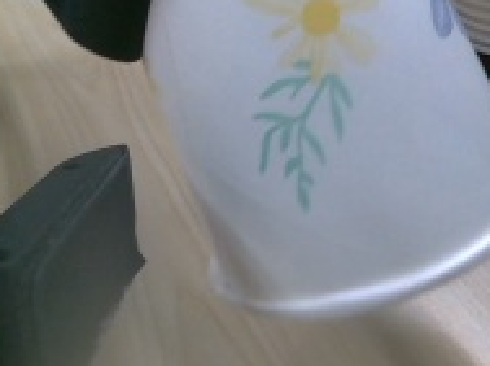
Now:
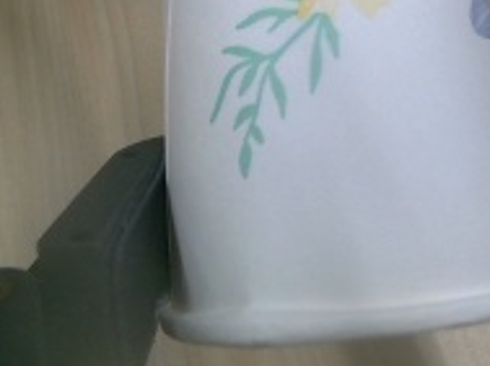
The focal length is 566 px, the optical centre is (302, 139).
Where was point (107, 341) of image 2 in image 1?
on the gripper
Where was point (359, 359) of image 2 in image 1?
out of view
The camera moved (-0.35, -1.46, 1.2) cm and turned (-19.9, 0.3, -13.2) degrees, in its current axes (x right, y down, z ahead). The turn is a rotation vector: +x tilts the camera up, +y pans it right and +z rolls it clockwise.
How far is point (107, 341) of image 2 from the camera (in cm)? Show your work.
Same point in image 1: it moves with the camera, so can't triangulate
Depth by eye ≈ 6.2 cm
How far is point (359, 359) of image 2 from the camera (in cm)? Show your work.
Same point in image 1: out of view, so can't triangulate
Depth by eye ≈ 14.4 cm
